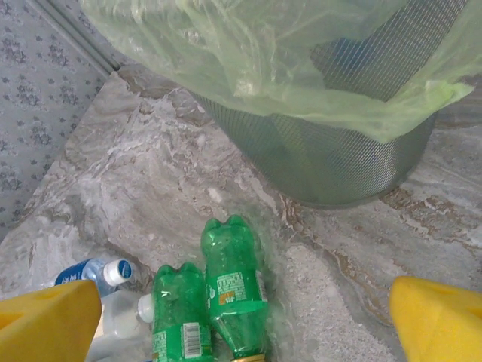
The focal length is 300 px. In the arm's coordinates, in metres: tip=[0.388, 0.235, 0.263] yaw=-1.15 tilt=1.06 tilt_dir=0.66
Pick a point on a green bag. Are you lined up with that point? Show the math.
Green bag: pixel (286, 60)
Spot straight below the gripper: (344, 342)
Offset right in the picture ~ 0.027 m (measured parallel to the ground, though from here the point appears left of the landing spot)
Offset up in the picture ~ 0.078 m
Picture right, in the arm's axes = (cos(yaw), sin(yaw)) = (cos(-1.15), sin(-1.15)) = (0.408, -0.913)
Picture up, in the arm's axes = (-sin(yaw), cos(yaw)) = (0.913, 0.408)
Move = offset right * picture right + offset up * picture up = 0.027 * (0.408, -0.913) + 0.078 * (0.913, 0.408) = (0.082, 0.007) m
Goal = tip + move = (0.388, 0.235) + (0.082, 0.007) = (0.470, 0.242) m
Length of the move = sqrt(0.082**2 + 0.007**2) = 0.082 m
Lined up (within 0.02 m)? 0.082 >= 0.02, so no
